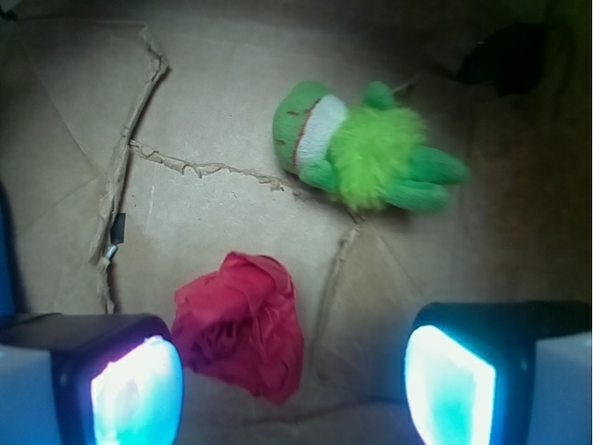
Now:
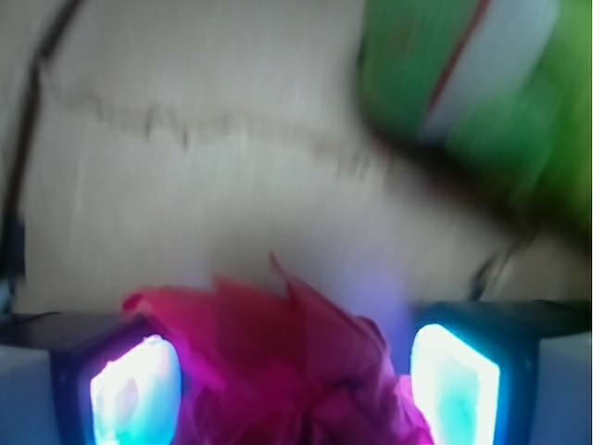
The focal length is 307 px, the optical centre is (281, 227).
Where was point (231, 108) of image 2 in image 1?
[221, 159]
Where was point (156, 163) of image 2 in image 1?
[186, 183]
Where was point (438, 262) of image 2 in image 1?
[316, 232]
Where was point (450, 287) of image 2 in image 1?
[322, 245]
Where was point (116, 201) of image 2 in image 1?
[167, 200]
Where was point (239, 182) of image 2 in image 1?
[224, 193]
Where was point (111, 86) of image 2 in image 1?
[166, 147]
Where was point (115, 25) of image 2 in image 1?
[167, 117]
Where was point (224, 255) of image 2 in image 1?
[216, 226]
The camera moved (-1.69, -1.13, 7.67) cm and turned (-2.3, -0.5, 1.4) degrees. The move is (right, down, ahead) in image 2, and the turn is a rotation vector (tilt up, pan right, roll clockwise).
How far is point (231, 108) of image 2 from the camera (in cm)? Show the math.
Same point in image 1: (221, 159)
Lens distortion: small
With the camera's turn undone = (221, 159) rotated by (2.3, 0.5, -1.4) degrees = (221, 148)
Shift in y = 148 − 108 = 40 px
Pixels from centre = 148 − 227 = -79 px
Depth = (focal length × move down − pixels from centre × move ahead) / shift = (307 × (-1.13) − (-79) × 7.67) / 40 = (-346.91 − (-605.93)) / 40 = 259.02 / 40 = 6.5 cm
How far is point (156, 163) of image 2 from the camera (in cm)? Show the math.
Same point in image 1: (186, 183)
Lens distortion: small
With the camera's turn undone = (186, 183) rotated by (2.3, 0.5, -1.4) degrees = (187, 173)
Shift in x = 187 − 156 = 31 px
Pixels from centre = 187 − 281 = -94 px
Depth = (focal length × move right − pixels from centre × move ahead) / shift = (307 × (-1.69) − (-94) × 7.67) / 31 = (-518.83 − (-720.98)) / 31 = 202.15 / 31 = 6.5 cm
